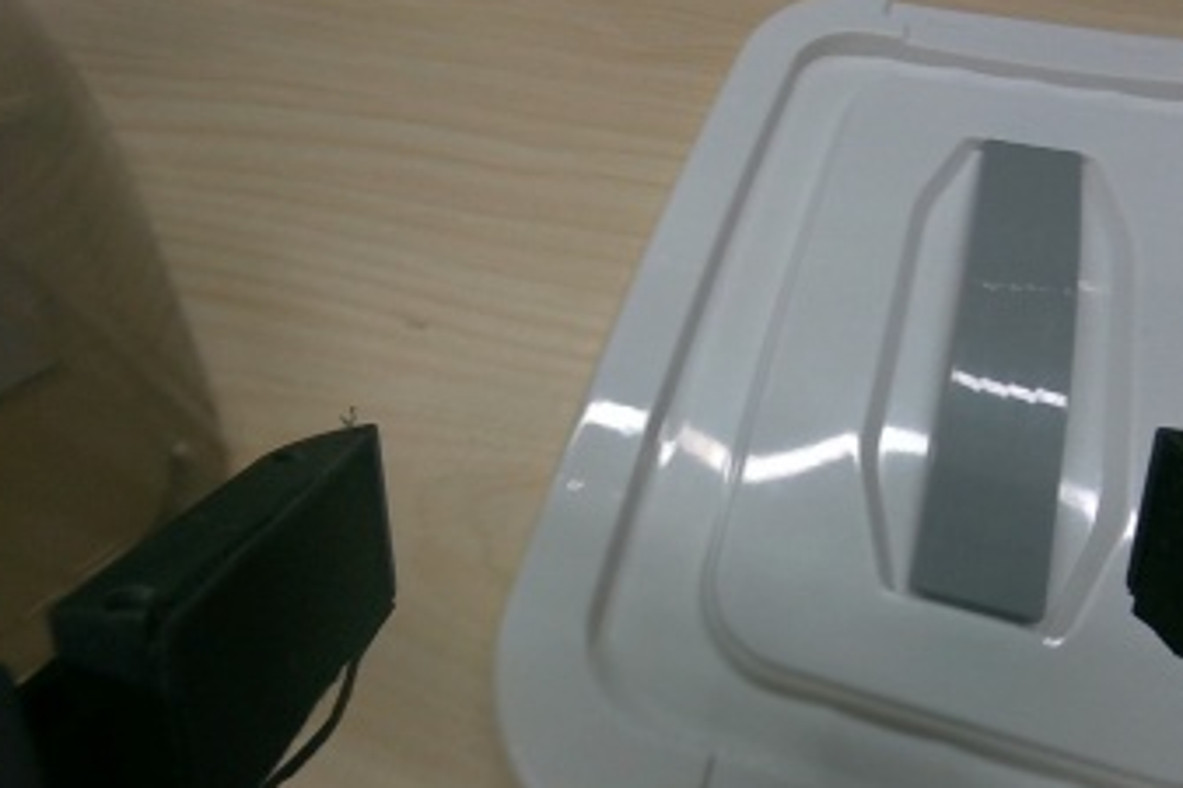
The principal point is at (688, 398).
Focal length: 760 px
### Hey, could you tell me where the grey handle strip sits relative to the gripper camera? Give me x, y, z in centimetres, with the axes defined as x right, y down, z forward.
(5.6, 3.2, 14.5)

### Locate the lid in 3D relative to the camera. Output x, y, z in centimetres, where the axes are x right, y down, z forward.
(7.9, -3.6, 18.3)

